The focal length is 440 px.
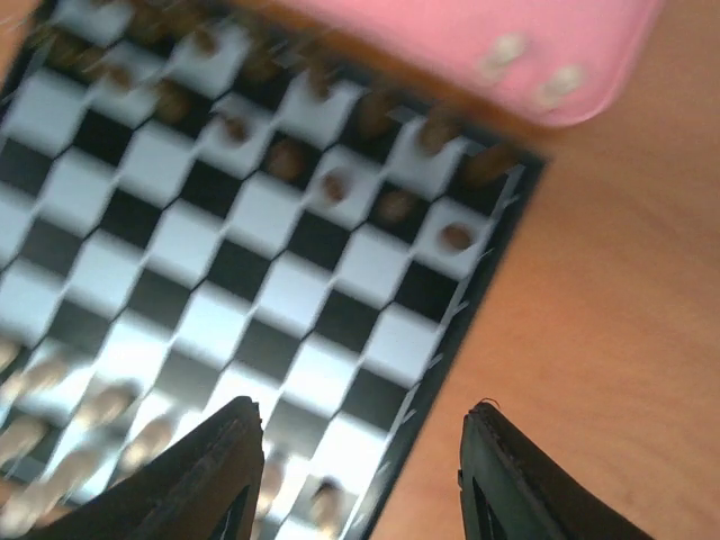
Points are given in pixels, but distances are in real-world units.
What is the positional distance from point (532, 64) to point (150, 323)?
0.836 feet

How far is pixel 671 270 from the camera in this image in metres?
0.254

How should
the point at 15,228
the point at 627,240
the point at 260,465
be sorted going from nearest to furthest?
1. the point at 260,465
2. the point at 15,228
3. the point at 627,240

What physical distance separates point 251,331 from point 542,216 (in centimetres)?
17.4

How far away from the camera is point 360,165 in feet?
0.766

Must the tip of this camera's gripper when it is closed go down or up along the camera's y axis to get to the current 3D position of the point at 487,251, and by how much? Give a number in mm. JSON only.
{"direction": "up", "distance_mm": 43}

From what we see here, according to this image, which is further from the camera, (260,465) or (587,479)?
(587,479)

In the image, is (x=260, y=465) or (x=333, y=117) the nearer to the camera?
(x=260, y=465)

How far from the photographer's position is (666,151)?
0.254 m

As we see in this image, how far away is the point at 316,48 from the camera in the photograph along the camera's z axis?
23.4 cm

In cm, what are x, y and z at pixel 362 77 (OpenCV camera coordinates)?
(0.1, -10.3, 23.5)

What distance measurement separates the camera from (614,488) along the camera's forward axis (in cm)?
25.6

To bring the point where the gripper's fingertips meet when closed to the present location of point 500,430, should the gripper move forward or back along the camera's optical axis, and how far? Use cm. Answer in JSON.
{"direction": "back", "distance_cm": 2.0}

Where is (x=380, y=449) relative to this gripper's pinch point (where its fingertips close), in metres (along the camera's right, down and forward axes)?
(0.010, 0.063, 0.141)

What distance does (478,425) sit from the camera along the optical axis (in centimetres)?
8.3

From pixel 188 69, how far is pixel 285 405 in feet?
0.605

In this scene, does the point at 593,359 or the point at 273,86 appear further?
the point at 593,359

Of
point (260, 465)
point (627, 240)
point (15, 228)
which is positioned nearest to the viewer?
point (260, 465)

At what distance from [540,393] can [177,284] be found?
21.1 cm

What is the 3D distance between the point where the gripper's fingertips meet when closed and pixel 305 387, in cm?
14.5

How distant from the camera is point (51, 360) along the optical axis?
23.0 cm

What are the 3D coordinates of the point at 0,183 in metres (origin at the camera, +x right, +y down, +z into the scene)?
(-0.189, -0.045, 0.228)

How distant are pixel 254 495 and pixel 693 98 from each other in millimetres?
307

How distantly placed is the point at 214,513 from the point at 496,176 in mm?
212

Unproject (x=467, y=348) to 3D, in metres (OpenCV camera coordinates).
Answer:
(0.061, 0.045, 0.251)

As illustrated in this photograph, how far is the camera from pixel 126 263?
231 millimetres

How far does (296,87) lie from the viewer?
0.759ft
